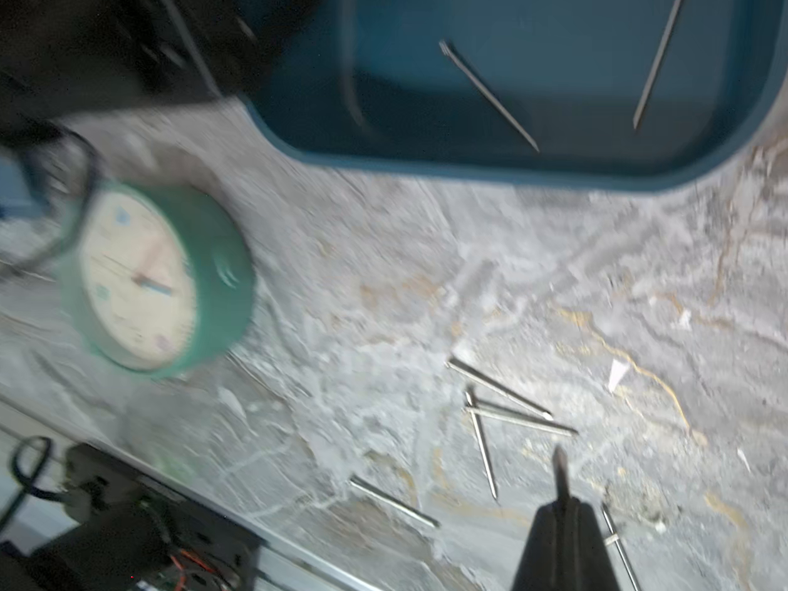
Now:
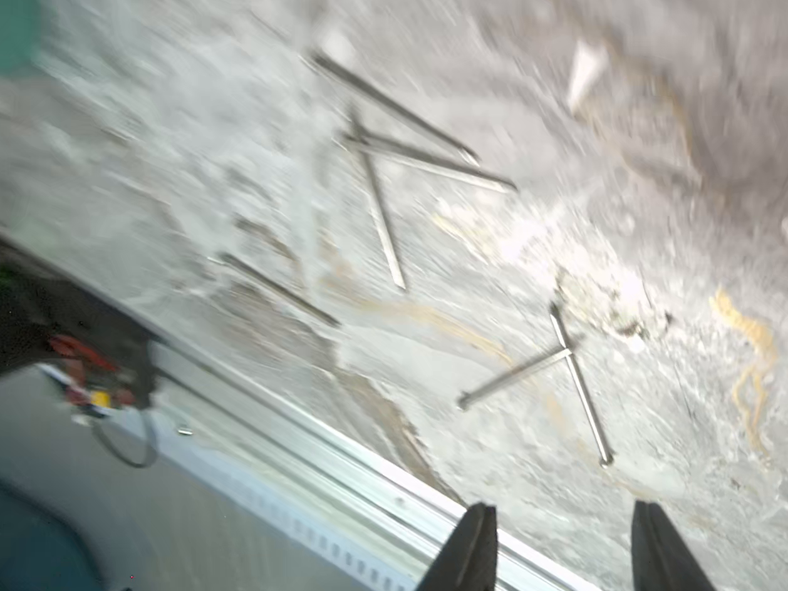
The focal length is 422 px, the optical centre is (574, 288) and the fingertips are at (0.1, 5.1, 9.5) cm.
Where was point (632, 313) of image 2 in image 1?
[656, 507]
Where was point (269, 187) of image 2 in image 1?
[400, 431]
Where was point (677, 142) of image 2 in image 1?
[673, 408]
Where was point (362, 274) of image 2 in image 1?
[463, 487]
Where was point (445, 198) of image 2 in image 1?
[529, 438]
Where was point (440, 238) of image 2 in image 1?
[524, 462]
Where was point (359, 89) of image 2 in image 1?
[475, 376]
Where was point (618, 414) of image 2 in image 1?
[653, 578]
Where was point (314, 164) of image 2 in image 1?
[437, 417]
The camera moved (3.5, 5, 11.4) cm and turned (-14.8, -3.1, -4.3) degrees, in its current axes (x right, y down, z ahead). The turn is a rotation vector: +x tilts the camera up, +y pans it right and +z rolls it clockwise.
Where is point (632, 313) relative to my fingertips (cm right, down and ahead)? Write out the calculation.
In image 1: (656, 507)
Lens distortion: small, but non-square pixels can throw off triangulation
Depth ~ 16.6 cm
Right of the camera = (x - centre x) * depth / focal length = (632 - 574) * 16.6 / 422 = 2.3 cm
Down from the camera = (y - centre y) * depth / focal length = (313 - 288) * 16.6 / 422 = 1.0 cm
Offset = (right, down, depth) - fingertips = (2.3, 1.0, 16.6) - (0.1, 5.1, 9.5) = (2.2, -4.1, 7.1) cm
Between the fingers? no
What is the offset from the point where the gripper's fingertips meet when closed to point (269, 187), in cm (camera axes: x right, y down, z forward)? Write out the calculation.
In image 1: (400, 431)
Lens distortion: small
Corrected for the turn = (400, 431) rotated by (14.8, 3.1, 4.3) degrees = (428, 304)
Disparity in x = 428 - 269 = 159 px
Pixels from centre = 428 - 574 = -146 px
Depth = (focal length * move right - pixels from centre * move ahead) / disparity = (422 * 3.5 - (-146) * 11.4) / 159 = (1477 - (-1664.4)) / 159 = 3141.4 / 159 = 19.8 cm
Right of the camera ~ -14.3 cm
Down from the camera ~ -4.4 cm
Offset = (right, down, depth) - fingertips = (-14.3, -4.4, 19.8) - (0.1, 5.1, 9.5) = (-14.4, -9.5, 10.3) cm
Between the fingers? no
